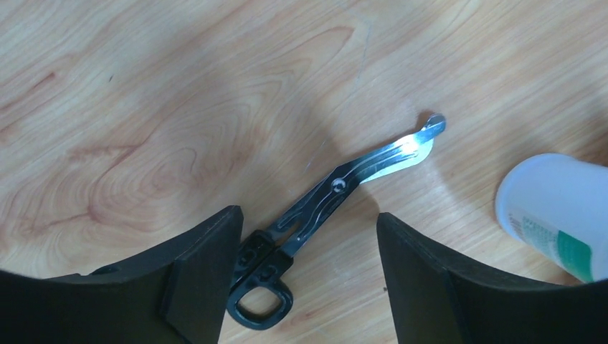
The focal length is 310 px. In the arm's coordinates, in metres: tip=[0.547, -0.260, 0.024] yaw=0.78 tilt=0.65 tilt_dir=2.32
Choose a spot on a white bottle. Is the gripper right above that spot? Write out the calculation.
White bottle: pixel (551, 196)
Spot straight below the gripper: (308, 213)
Offset right in the image ≈ 0.097 m
Offset up in the image ≈ 0.017 m
Image right, in the arm's axes = (cos(yaw), sin(yaw)) = (cos(0.78), sin(0.78)) = (0.711, 0.703)
Image up, in the arm's axes = (-sin(yaw), cos(yaw)) = (-0.703, 0.711)
Move = offset right × image right + offset up × image up = 0.097 × (0.711, 0.703) + 0.017 × (-0.703, 0.711) = (0.057, 0.080) m
Goal = tip + move = (0.547, -0.260) + (0.057, 0.080) = (0.604, -0.180) m
Length of the move = √(0.057² + 0.080²) = 0.098 m
Lined up (within 0.02 m)? 0.098 ≥ 0.02, so no
